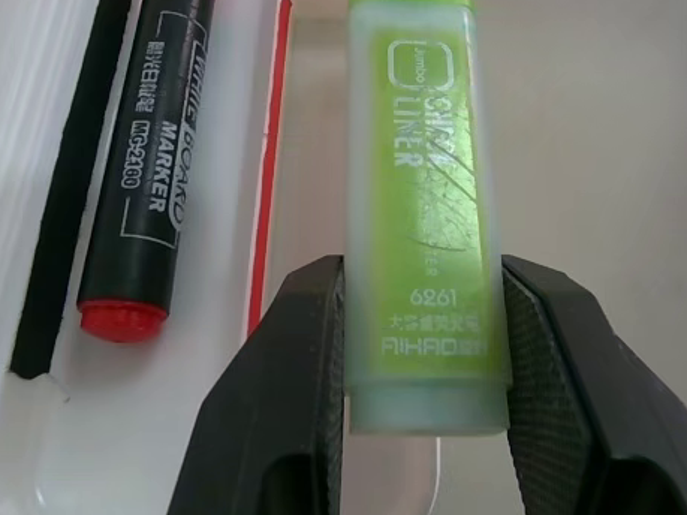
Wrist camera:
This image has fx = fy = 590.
how much farther the point at x=657, y=104 is than the point at x=377, y=252:
5cm.
camera depth of the point at x=18, y=306:
13cm.
the point at x=590, y=101 camera distance:
14cm.
the point at x=427, y=26 depth estimate:
10cm.
camera depth of the point at x=81, y=372:
13cm.
the point at x=457, y=354 depth value:
8cm.
straight-line distance the point at x=81, y=372 to the point at x=377, y=252:
8cm.
